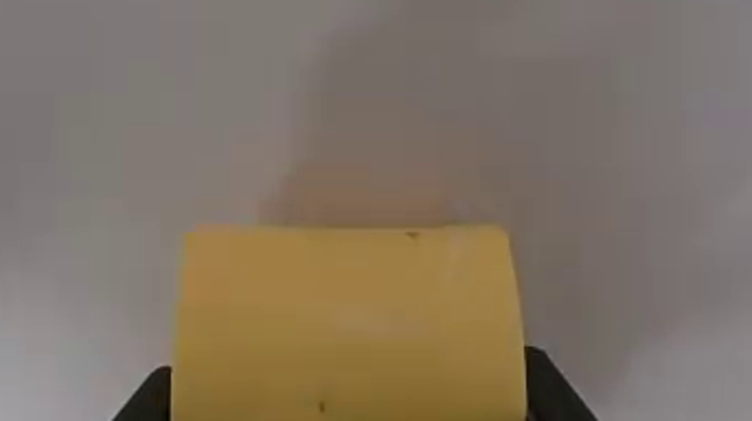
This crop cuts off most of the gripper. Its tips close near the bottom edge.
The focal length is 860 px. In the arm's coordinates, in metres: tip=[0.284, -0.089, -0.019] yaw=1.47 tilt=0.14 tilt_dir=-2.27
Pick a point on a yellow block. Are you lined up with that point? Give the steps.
Yellow block: pixel (349, 380)
Where the gripper would land: (323, 411)
Error right in the image ≈ 0.004 m
Error up in the image ≈ 0.014 m
Image right, in the arm's axes = (cos(yaw), sin(yaw)) = (cos(1.47), sin(1.47)) = (0.101, 0.995)
Image up, in the arm's axes = (-sin(yaw), cos(yaw)) = (-0.995, 0.101)
Move = error right * image right + error up * image up = 0.004 * (0.101, 0.995) + 0.014 * (-0.995, 0.101) = (-0.014, 0.005) m
Goal = tip + move = (0.284, -0.089) + (-0.014, 0.005) = (0.270, -0.084) m
Length of the move = sqrt((-0.014)^2 + 0.005^2) = 0.015 m
Lined up (within 0.02 m)? 0.015 < 0.02, so yes
